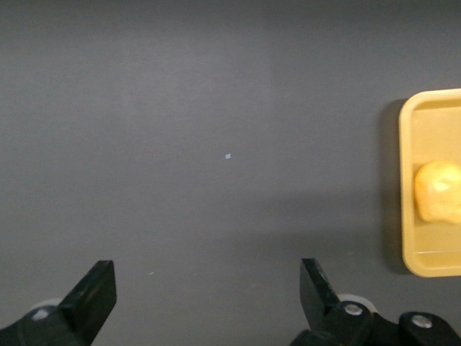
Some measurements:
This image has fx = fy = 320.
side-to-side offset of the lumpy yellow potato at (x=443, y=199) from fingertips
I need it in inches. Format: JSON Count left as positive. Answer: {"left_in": -11.6}
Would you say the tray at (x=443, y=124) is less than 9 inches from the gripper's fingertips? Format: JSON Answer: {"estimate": false}
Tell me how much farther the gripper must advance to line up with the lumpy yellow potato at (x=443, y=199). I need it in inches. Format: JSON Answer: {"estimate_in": 9.9}
